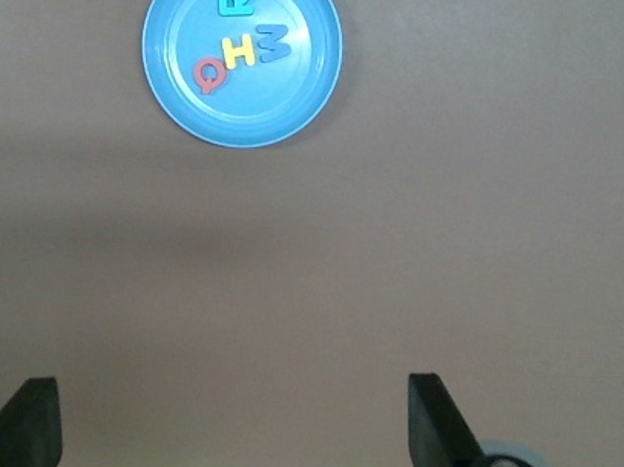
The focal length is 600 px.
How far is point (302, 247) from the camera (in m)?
0.643
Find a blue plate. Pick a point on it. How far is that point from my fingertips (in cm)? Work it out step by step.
Where the fingertips would meet: at (235, 383), depth ≈ 16.4 cm
Blue plate: at (239, 114), depth ≈ 61.4 cm
Forward = object depth - fingertip depth = 61.4 - 16.4 = 45.0 cm
Right of the fingertips ≈ -2.5 cm
Down from the fingertips ≈ -11.5 cm
Total distance = √(forward² + right² + down²) = √(45.0² + (-2.5)² + (-11.5)²) = 46.5 cm
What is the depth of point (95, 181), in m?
0.640
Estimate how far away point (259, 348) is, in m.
0.664
